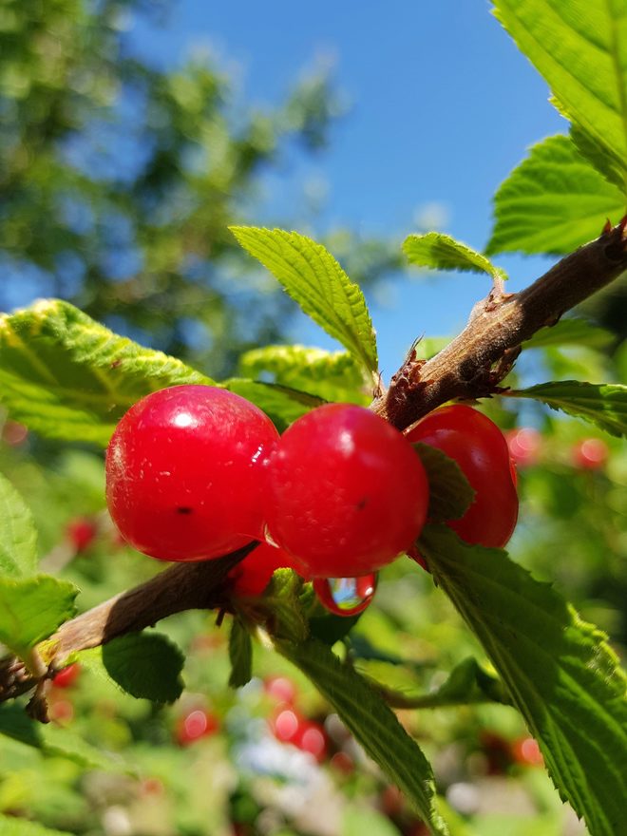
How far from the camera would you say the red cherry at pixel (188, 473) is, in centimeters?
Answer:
8 centimeters.
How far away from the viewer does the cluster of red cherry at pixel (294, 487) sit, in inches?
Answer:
3 inches.
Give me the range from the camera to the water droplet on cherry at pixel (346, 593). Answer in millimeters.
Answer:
84 millimeters.
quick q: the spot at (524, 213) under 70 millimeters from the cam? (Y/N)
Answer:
N.
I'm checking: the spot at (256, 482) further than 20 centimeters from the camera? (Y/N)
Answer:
N.
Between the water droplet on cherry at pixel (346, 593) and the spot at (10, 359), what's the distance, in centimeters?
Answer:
3 centimeters.
